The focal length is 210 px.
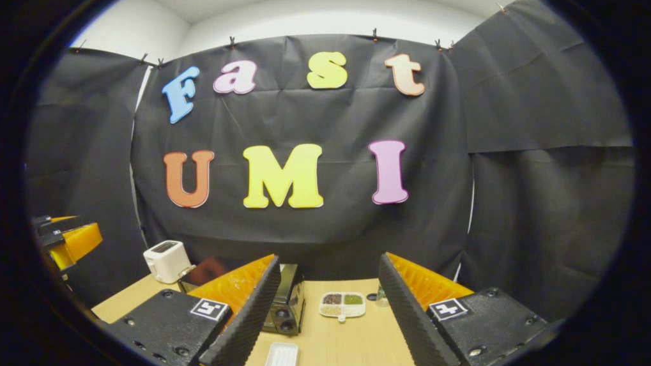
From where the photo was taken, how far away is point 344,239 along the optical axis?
781 mm

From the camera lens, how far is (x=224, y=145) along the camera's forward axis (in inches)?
31.12

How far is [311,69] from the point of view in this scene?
799 millimetres

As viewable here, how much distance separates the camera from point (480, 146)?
2.291ft

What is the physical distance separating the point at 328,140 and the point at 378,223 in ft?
1.392

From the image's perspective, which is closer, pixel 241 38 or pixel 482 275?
pixel 482 275

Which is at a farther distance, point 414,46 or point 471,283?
point 414,46

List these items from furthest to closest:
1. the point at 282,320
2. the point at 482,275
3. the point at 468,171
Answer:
the point at 468,171 > the point at 482,275 > the point at 282,320

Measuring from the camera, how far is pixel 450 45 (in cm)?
81.2

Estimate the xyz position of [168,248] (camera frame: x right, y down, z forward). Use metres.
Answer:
(-0.657, 0.316, 0.634)

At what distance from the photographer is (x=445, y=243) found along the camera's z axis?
0.773 meters

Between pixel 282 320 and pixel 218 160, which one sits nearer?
pixel 282 320

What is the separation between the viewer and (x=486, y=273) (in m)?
0.578

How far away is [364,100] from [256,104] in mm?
460

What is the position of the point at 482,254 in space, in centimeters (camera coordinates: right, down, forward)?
(66.8, 35.4, 63.5)

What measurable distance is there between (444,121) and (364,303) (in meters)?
0.900

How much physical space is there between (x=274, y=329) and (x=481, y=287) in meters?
0.825

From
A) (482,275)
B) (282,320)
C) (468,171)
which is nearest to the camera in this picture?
(282,320)

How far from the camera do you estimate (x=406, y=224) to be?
78.1 centimetres

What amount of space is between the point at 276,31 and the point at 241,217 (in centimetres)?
112.0

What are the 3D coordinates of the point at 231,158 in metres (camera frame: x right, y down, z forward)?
(-0.390, -0.112, 0.790)

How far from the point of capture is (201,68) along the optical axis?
0.747 m

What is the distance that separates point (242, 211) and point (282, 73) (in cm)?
71.2
